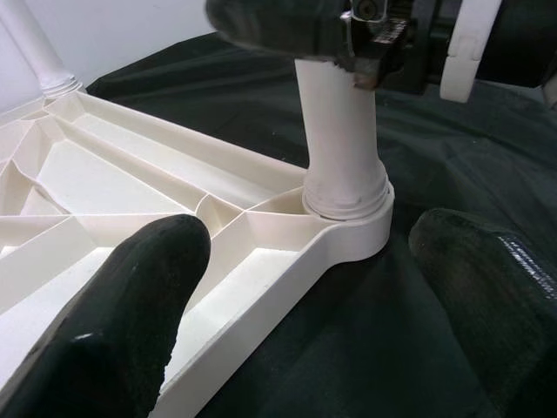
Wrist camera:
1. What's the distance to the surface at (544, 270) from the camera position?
roughly 6.4 centimetres
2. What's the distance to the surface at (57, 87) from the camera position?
roughly 49.1 centimetres
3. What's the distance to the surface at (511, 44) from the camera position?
roughly 10.9 centimetres
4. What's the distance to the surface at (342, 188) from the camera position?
roughly 19.5 centimetres
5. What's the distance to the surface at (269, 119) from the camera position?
roughly 41.3 centimetres
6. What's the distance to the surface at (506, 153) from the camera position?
roughly 29.4 centimetres
